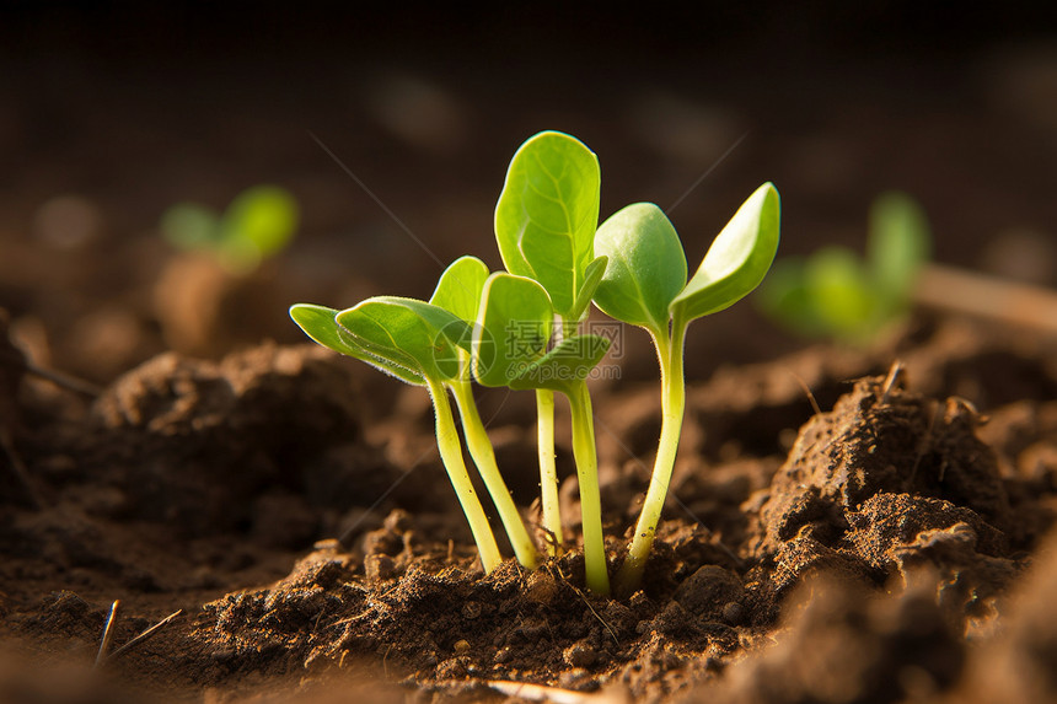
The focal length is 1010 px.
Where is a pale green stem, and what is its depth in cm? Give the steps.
Position in the image: (663, 456)
Opposite edges: (631, 591), (682, 323)
Apparent span = sqrt((682 - 631)**2 + (591 - 323)**2) = 273 px
Physical span ~ 3.5 cm
Distance from the camera = focal length * physical span / apparent span = 1010 * 3.5 / 273 = 12.9 cm
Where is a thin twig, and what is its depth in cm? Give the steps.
Position in the image: (552, 693)
Opposite edges: (486, 683), (624, 700)
Apparent span = sqrt((624 - 486)**2 + (700 - 683)**2) = 139 px
Physical span ~ 1.6 cm
Distance from the camera = focal length * physical span / apparent span = 1010 * 1.6 / 139 = 11.6 cm
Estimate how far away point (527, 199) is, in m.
0.119
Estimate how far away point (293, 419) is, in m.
0.176
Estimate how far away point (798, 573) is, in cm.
12.4
